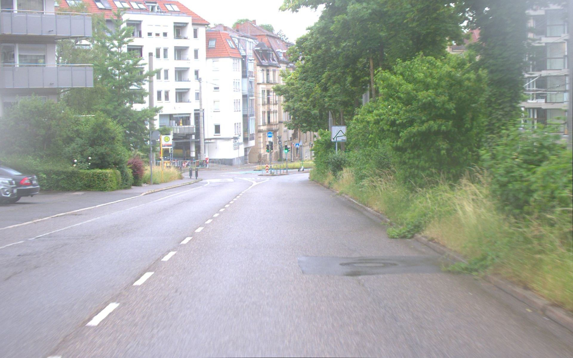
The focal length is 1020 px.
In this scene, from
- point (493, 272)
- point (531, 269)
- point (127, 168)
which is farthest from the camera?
point (127, 168)

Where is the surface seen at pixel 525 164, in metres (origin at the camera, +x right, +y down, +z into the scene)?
(3.10, -0.14, 13.17)

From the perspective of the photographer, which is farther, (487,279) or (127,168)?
(127,168)

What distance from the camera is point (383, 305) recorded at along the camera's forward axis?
1064 cm

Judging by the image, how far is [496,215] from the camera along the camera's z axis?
49.1 ft

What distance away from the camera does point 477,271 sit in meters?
13.3

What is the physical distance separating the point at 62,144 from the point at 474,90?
3388cm

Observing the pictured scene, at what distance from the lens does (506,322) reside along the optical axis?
9.50 metres

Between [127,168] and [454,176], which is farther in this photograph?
[127,168]

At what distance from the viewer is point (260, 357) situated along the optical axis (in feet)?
25.6

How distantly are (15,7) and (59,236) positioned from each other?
137ft

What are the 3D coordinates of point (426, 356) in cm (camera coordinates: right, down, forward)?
(110, 139, 791)

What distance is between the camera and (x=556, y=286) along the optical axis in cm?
1016

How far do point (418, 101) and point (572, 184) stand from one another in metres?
12.5

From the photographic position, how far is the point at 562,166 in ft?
37.8

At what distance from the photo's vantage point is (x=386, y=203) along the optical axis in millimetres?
27901

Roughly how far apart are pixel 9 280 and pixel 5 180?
73.5 feet

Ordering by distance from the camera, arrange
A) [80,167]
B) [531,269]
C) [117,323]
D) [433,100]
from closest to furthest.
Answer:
[117,323], [531,269], [433,100], [80,167]

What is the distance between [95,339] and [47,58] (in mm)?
51248

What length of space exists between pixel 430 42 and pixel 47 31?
3271cm

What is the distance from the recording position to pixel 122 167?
5208 cm

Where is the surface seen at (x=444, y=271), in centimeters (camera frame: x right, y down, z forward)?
(213, 127, 1365)

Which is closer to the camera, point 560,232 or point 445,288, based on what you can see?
point 560,232
